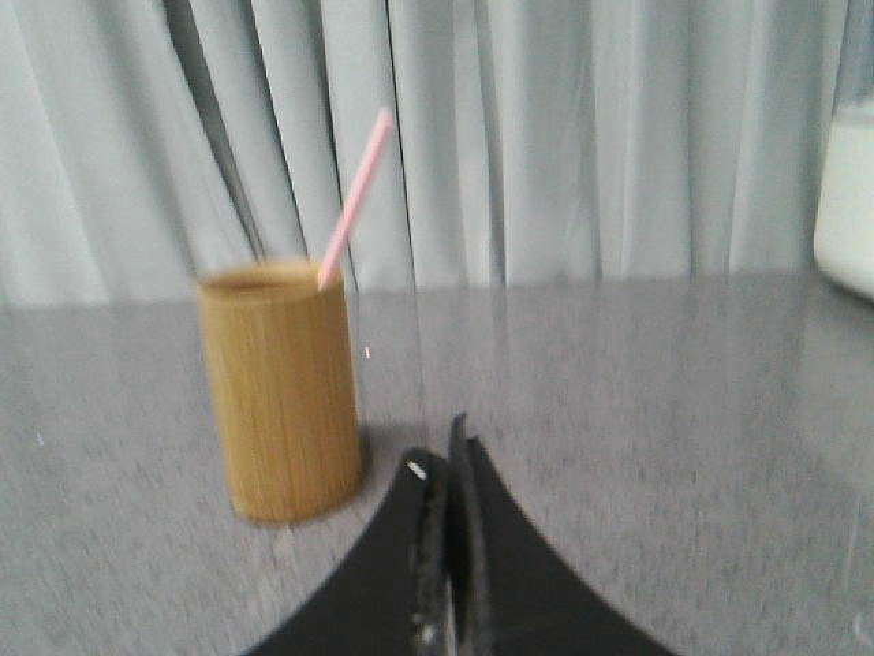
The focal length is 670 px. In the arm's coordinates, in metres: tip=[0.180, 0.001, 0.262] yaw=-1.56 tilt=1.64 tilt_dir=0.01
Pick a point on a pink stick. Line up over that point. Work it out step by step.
Pink stick: pixel (369, 164)
Where the gripper would land: below the picture
Offset right in the picture ≈ -0.038 m
Offset up in the picture ≈ 0.282 m
Picture right, in the arm's axes = (cos(yaw), sin(yaw)) = (cos(-1.56), sin(-1.56)) = (0.011, -1.000)
Picture up, in the arm's axes = (-sin(yaw), cos(yaw)) = (1.000, 0.011)
Move = offset right × picture right + offset up × picture up = -0.038 × (0.011, -1.000) + 0.282 × (1.000, 0.011) = (0.282, 0.041) m
Target = tip + move = (0.180, 0.001) + (0.282, 0.041) = (0.462, 0.042) m
Distance to move = √(0.282² + 0.041²) = 0.285 m
Already lined up (within 0.02 m)? 0.285 ≥ 0.02, so no
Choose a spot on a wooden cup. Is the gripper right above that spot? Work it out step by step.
Wooden cup: pixel (275, 334)
Where the gripper would land: below the picture
Offset right in the picture ≈ -0.093 m
Offset up in the picture ≈ 0.227 m
Picture right, in the arm's axes = (cos(yaw), sin(yaw)) = (cos(-1.56), sin(-1.56)) = (0.011, -1.000)
Picture up, in the arm's axes = (-sin(yaw), cos(yaw)) = (1.000, 0.011)
Move = offset right × picture right + offset up × picture up = -0.093 × (0.011, -1.000) + 0.227 × (1.000, 0.011) = (0.226, 0.095) m
Target = tip + move = (0.180, 0.001) + (0.226, 0.095) = (0.406, 0.096) m
Distance to move = √(0.226² + 0.095²) = 0.245 m
Lined up (within 0.02 m)? 0.245 ≥ 0.02, so no
